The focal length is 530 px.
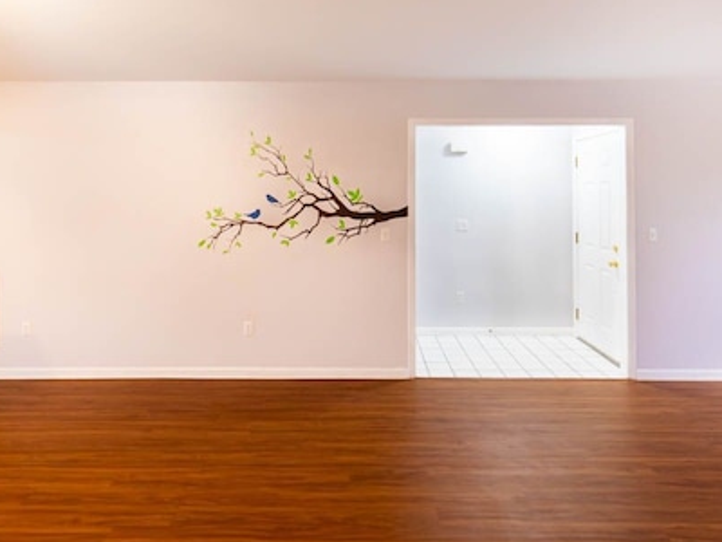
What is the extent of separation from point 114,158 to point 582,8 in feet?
11.7

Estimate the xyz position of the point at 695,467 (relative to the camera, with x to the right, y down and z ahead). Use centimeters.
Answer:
(178, 103, 296)

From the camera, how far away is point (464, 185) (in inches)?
237

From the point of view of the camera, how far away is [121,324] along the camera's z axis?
439 centimetres

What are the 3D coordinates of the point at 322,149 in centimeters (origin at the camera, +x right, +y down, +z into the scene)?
(-32, -101, 432)

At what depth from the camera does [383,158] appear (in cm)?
434

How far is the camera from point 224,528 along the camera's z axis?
2.37 m

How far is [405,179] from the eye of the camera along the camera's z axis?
14.3ft

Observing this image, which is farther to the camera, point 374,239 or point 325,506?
point 374,239

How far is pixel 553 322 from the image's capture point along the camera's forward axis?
612cm

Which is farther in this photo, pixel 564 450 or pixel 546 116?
pixel 546 116

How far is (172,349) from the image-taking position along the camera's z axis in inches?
174

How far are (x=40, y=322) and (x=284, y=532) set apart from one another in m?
3.13

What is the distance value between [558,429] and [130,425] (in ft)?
8.93

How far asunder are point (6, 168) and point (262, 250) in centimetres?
219

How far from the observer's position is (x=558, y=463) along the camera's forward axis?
3.00 metres

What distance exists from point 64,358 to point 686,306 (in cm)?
508

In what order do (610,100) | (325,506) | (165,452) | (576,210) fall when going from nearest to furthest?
(325,506)
(165,452)
(610,100)
(576,210)

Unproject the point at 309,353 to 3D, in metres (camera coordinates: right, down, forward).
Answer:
(-0.43, 0.67, 4.46)

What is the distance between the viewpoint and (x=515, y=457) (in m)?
3.06

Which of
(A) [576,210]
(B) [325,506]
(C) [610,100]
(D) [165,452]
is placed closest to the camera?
(B) [325,506]

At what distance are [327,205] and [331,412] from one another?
1637mm
